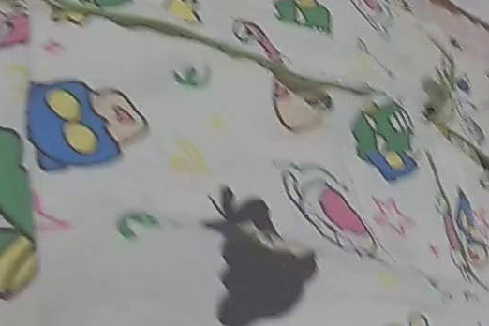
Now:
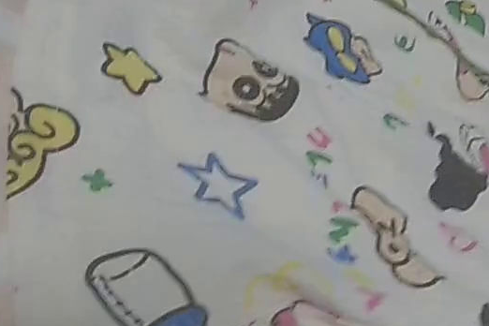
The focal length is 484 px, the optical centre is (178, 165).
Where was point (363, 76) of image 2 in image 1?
[109, 149]
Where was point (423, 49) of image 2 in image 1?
[223, 77]
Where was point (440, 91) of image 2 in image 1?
[251, 129]
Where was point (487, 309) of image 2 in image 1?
out of view
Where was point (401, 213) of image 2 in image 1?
out of view
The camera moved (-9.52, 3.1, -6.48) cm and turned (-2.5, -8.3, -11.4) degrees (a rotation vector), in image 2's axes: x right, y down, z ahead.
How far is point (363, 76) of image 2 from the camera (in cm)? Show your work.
In image 1: (109, 149)
Lens distortion: too large to triangulate
Depth ~ 24.4 cm
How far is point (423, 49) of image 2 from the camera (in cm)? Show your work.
In image 1: (223, 77)
Lens distortion: too large to triangulate
Depth ~ 28.9 cm
